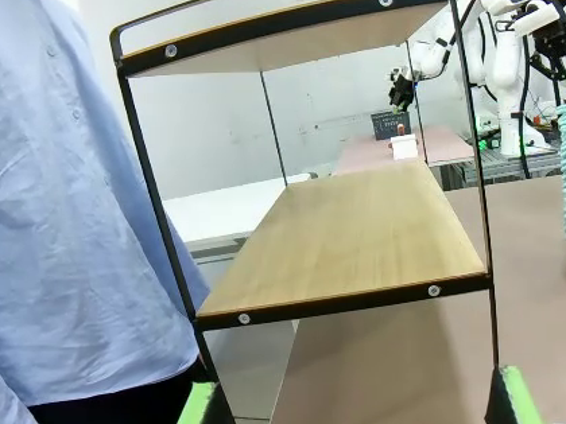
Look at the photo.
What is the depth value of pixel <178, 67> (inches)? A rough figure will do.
roughly 12 inches

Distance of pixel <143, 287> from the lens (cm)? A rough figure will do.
roughly 55 centimetres

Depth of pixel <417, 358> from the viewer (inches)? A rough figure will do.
roughly 19 inches

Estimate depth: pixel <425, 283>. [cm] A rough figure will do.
roughly 29 centimetres

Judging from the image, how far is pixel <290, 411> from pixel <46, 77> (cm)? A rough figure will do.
roughly 44 centimetres

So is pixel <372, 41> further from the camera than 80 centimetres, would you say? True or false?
false

